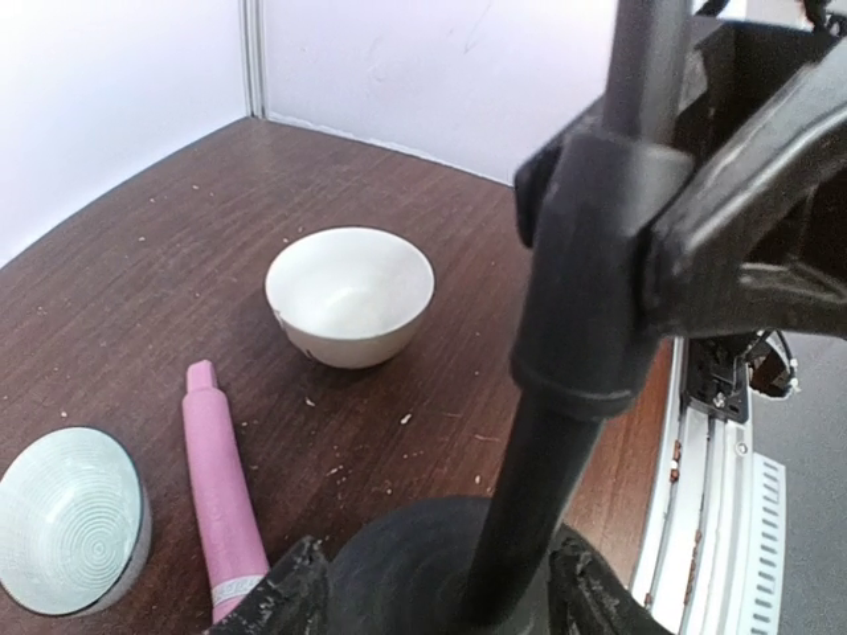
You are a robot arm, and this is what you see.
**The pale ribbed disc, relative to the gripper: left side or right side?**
Left.

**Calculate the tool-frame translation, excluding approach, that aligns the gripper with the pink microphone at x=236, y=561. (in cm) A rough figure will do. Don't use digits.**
Left: ten centimetres; down: ten centimetres.

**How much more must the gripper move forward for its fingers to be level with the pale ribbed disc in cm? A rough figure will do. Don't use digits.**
Seven centimetres.

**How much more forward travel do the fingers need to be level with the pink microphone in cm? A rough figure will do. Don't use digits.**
Six centimetres.

